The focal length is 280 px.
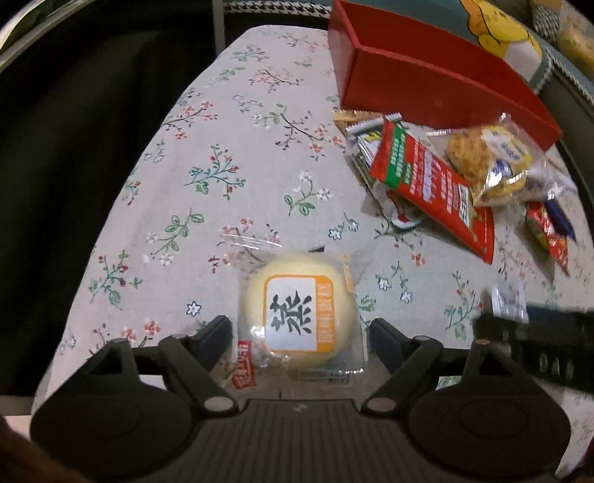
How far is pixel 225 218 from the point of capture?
179mm

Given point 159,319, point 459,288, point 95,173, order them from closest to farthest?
point 159,319
point 459,288
point 95,173

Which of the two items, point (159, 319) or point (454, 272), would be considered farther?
point (454, 272)

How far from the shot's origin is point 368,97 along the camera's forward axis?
222mm

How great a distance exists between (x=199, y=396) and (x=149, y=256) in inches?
5.18

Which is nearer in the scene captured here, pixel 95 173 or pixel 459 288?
pixel 459 288

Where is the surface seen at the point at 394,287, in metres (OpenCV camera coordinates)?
(0.060, 0.019, 0.171)

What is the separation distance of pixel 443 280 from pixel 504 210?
0.12 m

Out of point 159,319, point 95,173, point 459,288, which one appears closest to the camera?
point 159,319

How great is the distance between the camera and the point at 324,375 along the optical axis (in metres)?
0.14

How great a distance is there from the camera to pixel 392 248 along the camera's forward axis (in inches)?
7.14

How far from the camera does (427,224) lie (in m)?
0.19

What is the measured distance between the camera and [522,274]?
18.5 cm

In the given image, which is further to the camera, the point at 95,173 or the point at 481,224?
the point at 95,173

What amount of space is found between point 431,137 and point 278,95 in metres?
0.15

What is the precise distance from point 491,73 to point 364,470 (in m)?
0.51

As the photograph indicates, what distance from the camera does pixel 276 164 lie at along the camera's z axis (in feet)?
0.65

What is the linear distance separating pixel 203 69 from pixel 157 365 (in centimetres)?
57.1

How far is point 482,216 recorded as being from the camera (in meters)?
0.20

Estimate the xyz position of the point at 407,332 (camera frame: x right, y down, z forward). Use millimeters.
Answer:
(67, 47, 160)

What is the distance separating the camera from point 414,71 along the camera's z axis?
18.8cm

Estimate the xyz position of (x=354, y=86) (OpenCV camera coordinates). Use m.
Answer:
(0.049, -0.154, 0.212)

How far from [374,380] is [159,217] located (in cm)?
17.5
